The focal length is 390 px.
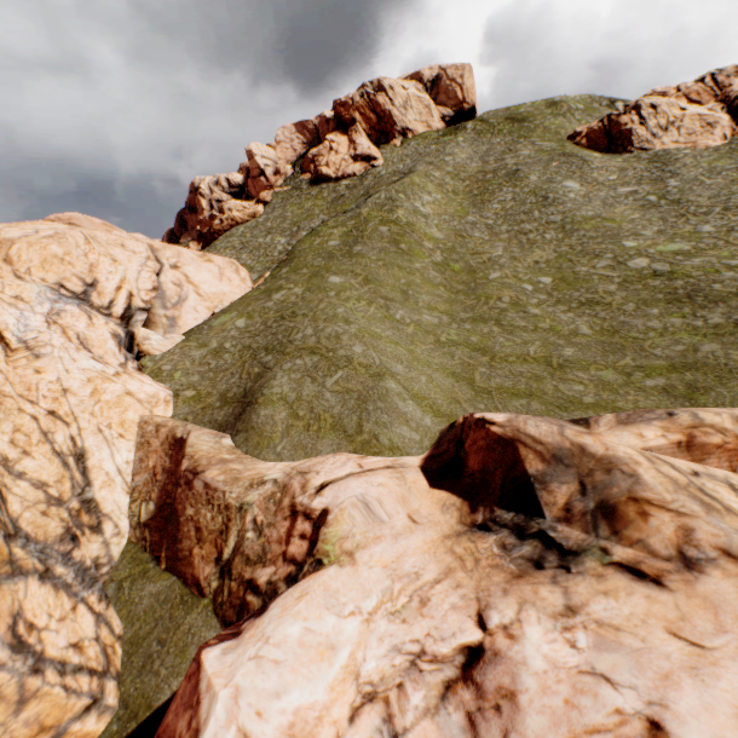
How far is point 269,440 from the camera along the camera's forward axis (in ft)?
51.6

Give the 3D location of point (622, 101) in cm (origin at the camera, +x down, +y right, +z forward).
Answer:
(-4323, 4095, 6337)

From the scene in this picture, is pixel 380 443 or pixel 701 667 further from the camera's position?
pixel 380 443

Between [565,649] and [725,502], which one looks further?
[725,502]

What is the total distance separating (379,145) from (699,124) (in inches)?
1752

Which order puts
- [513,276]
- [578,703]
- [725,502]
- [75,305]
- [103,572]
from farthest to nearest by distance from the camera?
[513,276]
[75,305]
[103,572]
[725,502]
[578,703]

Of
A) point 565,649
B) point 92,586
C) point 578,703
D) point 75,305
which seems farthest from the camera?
point 75,305

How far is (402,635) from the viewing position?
305 inches

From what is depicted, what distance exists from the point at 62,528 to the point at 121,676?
15.2 feet

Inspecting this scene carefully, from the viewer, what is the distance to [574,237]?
101ft

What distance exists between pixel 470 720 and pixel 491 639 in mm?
1355

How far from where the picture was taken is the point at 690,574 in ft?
24.9

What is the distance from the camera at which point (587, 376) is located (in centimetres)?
1801

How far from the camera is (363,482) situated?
11850 millimetres

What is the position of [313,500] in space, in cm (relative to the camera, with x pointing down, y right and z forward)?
(397, -166, 1163)

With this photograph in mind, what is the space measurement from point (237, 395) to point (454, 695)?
1531 centimetres

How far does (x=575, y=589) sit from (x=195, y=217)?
290 feet

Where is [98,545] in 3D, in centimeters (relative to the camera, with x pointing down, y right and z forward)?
(632, -969, 1375)

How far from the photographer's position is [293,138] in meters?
75.4

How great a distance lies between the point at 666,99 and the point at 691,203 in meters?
26.8

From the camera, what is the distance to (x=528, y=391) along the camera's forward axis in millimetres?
17850

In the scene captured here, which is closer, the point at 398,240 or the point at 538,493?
the point at 538,493

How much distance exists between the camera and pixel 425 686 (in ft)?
22.0
